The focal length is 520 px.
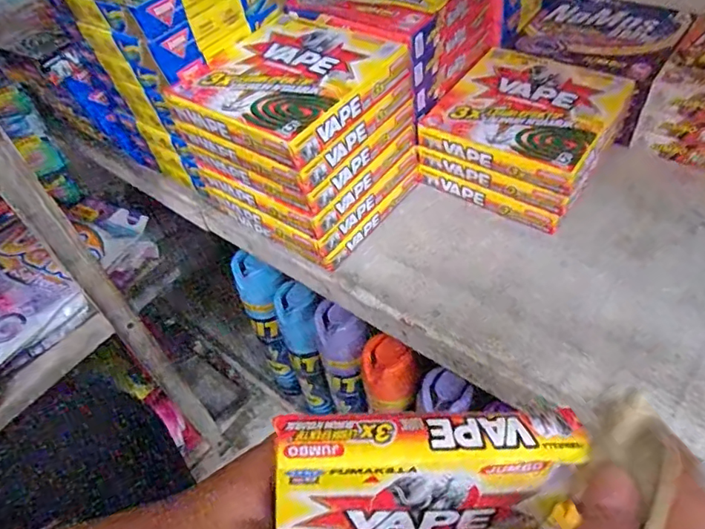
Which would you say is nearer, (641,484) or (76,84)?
(641,484)

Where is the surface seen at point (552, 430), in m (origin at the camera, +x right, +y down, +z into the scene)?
(0.086, 0.072, 0.225)

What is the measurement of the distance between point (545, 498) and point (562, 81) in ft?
1.149

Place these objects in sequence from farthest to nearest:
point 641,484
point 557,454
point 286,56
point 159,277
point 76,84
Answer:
point 159,277 → point 76,84 → point 286,56 → point 557,454 → point 641,484

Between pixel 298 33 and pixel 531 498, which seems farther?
pixel 298 33

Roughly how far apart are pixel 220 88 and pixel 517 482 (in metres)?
0.315

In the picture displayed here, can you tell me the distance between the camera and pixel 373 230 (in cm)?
45.1

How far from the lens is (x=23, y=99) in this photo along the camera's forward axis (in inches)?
21.68

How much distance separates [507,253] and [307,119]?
0.656 feet

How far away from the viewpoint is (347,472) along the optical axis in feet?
0.689

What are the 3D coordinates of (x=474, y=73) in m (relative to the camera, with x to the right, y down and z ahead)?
(0.113, -0.178, 0.472)

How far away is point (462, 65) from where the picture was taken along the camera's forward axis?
46.4 centimetres

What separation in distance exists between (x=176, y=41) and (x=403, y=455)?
12.75 inches

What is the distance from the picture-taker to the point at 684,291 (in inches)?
14.80

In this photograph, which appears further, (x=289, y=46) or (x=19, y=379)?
(x=19, y=379)

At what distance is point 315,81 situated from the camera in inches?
14.20

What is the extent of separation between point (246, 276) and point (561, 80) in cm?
40.1

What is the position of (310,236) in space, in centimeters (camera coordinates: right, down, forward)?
(-3.2, -2.2, 39.2)

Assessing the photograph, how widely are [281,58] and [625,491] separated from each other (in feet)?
1.134

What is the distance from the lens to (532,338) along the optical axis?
1.214 feet

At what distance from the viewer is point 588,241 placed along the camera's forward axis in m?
0.417

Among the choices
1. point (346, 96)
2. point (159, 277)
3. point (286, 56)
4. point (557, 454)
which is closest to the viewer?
point (557, 454)

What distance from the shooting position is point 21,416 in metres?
0.518
